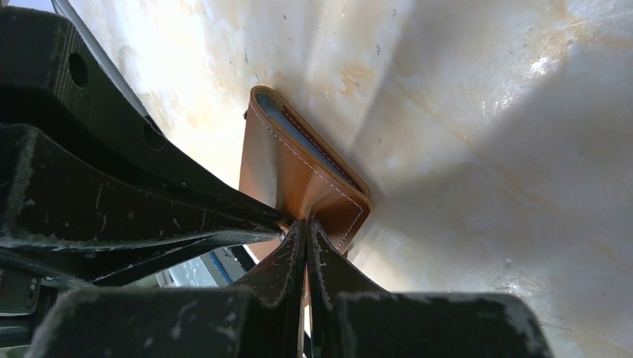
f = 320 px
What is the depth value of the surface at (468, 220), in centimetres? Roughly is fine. 10 centimetres
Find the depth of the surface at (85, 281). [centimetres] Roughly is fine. 11 centimetres
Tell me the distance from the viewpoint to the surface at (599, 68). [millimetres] 64 millimetres
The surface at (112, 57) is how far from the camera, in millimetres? 390 millimetres
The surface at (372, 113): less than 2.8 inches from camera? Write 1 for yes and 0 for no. 0
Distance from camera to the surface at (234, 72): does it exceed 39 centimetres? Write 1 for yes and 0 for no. 0
